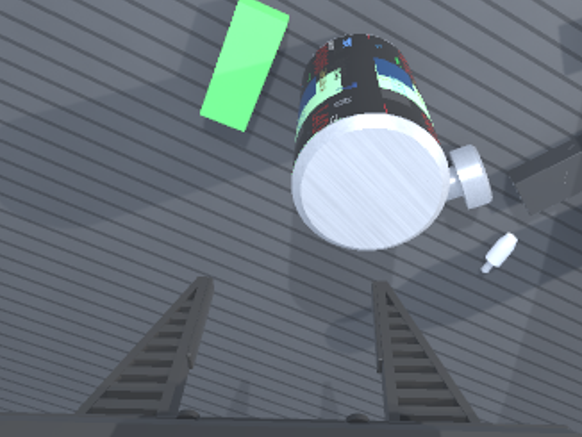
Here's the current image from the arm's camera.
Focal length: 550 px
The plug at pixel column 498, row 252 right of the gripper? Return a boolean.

true

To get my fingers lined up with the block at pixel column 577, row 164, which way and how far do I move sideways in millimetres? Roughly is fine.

right by 162 mm

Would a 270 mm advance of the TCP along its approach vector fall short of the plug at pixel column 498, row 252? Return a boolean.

false

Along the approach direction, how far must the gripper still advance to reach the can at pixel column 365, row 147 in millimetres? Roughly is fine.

67 mm

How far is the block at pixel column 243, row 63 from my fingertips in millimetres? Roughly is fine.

176 mm

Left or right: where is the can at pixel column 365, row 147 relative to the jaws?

right

